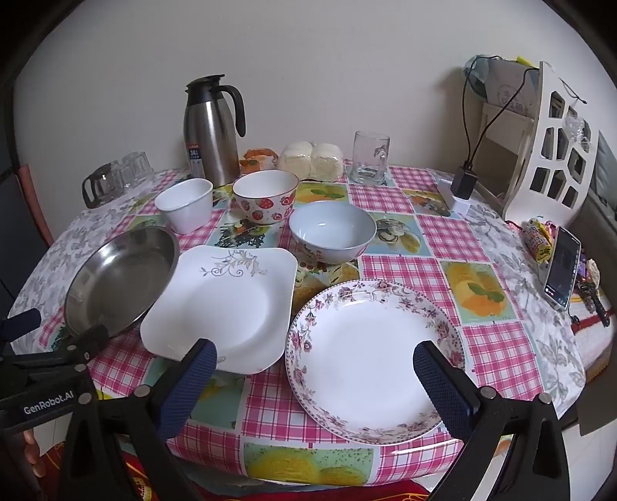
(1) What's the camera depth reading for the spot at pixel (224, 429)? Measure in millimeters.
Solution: Close to 166 millimetres.
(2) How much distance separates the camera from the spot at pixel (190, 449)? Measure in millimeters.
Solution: 150 millimetres, roughly.
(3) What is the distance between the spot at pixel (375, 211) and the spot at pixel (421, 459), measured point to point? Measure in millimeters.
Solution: Roughly 394 millimetres in a straight line.
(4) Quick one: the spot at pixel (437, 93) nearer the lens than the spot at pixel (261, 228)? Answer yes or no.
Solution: no
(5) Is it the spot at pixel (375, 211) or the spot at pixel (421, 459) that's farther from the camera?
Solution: Looks like the spot at pixel (375, 211).
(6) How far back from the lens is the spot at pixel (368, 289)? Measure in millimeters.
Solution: That's 267 millimetres.
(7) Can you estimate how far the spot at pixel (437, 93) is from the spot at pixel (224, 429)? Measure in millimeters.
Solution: My estimate is 863 millimetres.
